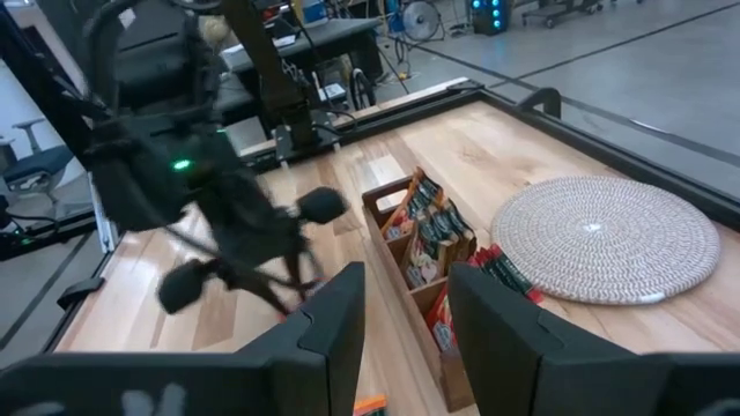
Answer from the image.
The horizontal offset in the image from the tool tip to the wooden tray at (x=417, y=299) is 3cm to the right.
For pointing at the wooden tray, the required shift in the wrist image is down.
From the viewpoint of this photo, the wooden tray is 32cm away.
